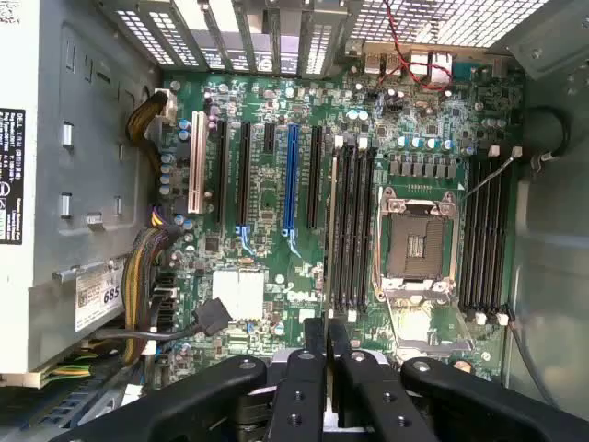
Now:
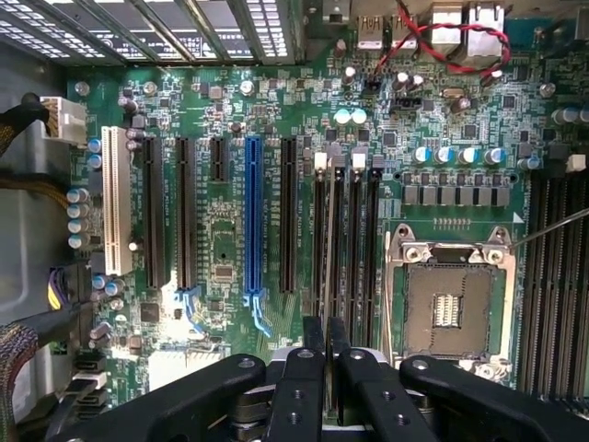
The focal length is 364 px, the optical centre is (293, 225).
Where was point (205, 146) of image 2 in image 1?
[259, 129]
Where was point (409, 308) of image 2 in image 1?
[391, 243]
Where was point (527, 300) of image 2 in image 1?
[466, 239]
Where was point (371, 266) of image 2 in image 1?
[367, 215]
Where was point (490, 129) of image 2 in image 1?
[444, 128]
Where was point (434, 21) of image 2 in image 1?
[412, 60]
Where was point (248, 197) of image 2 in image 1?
[288, 165]
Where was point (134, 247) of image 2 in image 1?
[208, 194]
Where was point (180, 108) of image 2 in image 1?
[243, 103]
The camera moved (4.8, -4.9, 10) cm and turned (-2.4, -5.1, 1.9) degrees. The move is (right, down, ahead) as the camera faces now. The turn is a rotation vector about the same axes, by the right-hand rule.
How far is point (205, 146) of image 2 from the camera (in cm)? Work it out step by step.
Same point in image 1: (259, 129)
Lens distortion: small
Without the rotation = (259, 129) rotated by (2.4, 5.1, -1.9) degrees = (288, 114)
Shift in x = 288 − 205 = 83 px
Pixels from centre = 288 − 293 = -5 px
Depth = (focal length × move right − pixels from centre × move ahead) ÷ shift = (364 × 4.8 − (-5) × 10) ÷ 83 = (1747.2 − (-50)) ÷ 83 = 1797.2 ÷ 83 = 21.7 cm
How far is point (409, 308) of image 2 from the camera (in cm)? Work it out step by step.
Same point in image 1: (391, 243)
Lens distortion: small
Without the rotation = (391, 243) rotated by (2.4, 5.1, -1.9) degrees = (427, 224)
Shift in y = 224 − 308 = -84 px
Pixels from centre = 224 − 225 = -1 px
Depth = (focal length × move down − pixels from centre × move ahead) ÷ shift = (364 × (-4.9) − (-1) × 10) ÷ (-84) = (-1783.6 − (-10)) ÷ (-84) = -1773.6 ÷ (-84) = 21.1 cm
